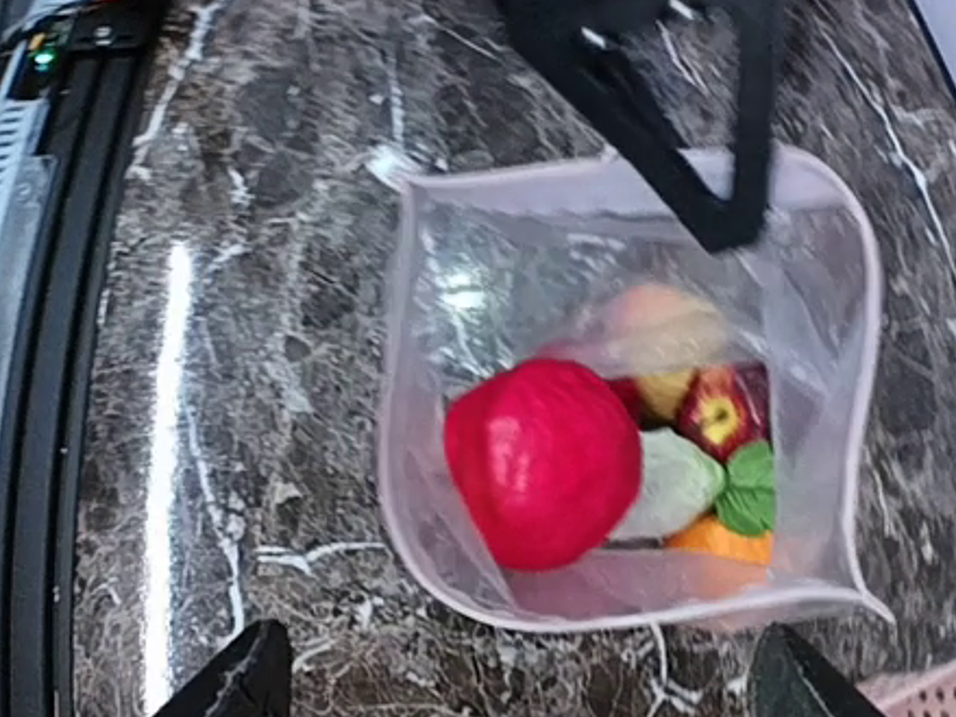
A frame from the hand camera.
[INFO] the red fruit at (543, 439) offset from gripper (L/R): 0.7 centimetres right
[INFO] the red fruit at (543, 439) depth value: 24.6 centimetres
